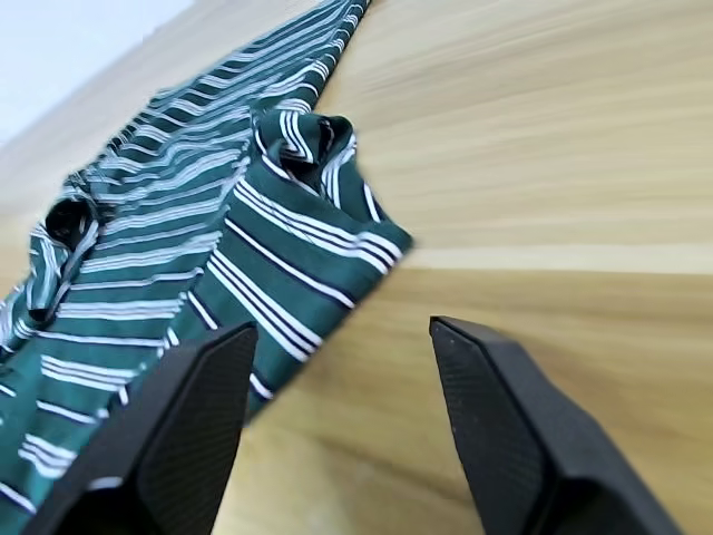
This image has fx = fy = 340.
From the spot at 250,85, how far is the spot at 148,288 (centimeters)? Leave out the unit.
17.9

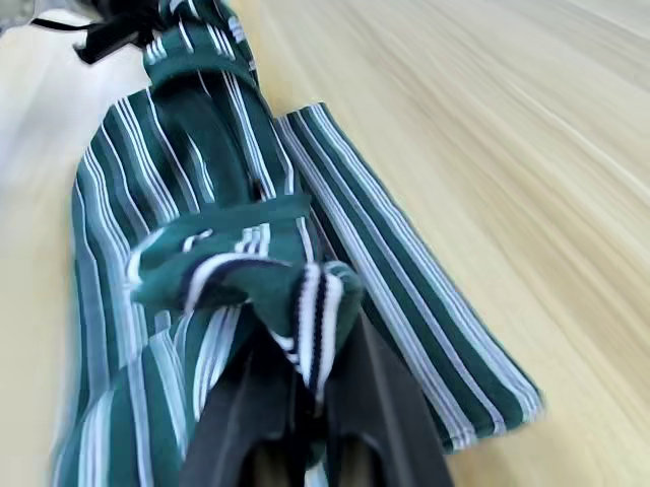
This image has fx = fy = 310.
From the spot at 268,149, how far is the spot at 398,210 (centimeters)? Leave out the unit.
10.8

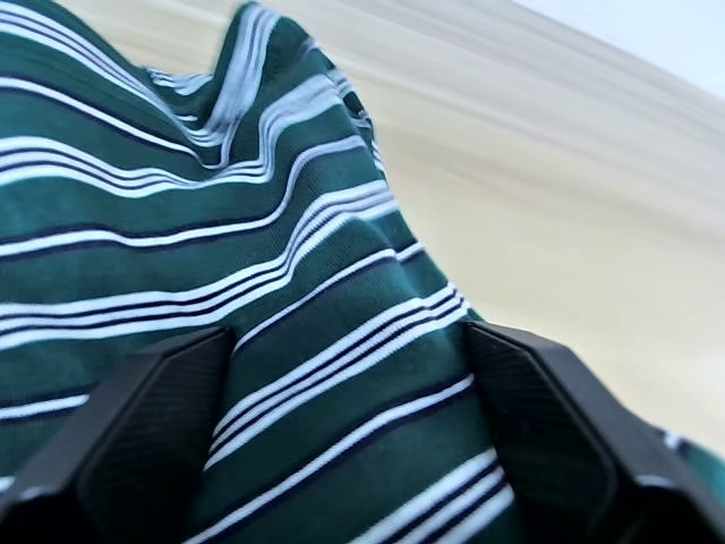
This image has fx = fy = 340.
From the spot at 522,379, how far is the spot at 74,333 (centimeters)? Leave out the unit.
10.5

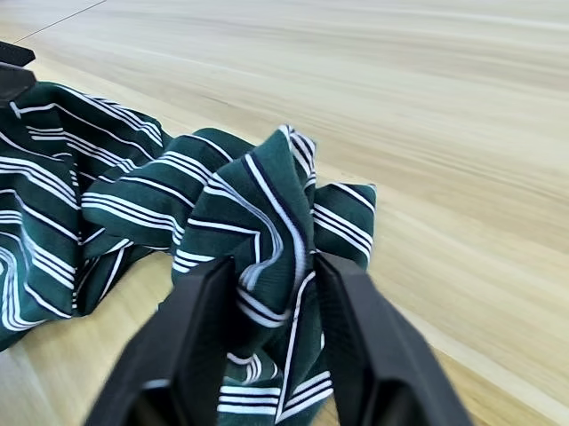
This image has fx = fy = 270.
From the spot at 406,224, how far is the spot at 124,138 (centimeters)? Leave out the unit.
20.1

